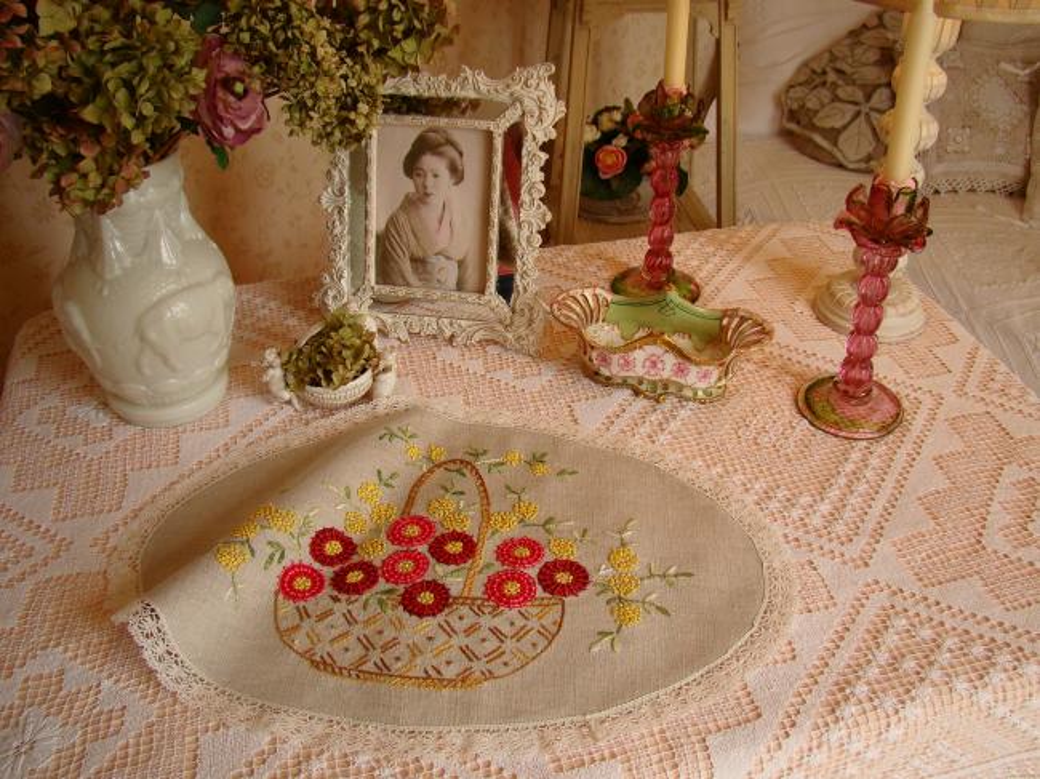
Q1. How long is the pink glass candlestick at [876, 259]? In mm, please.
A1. close to 185mm

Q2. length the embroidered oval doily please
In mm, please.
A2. Best guess, 409mm.

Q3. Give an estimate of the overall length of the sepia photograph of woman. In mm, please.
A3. 121mm end to end.

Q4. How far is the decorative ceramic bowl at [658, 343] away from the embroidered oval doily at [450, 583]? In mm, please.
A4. Close to 254mm.

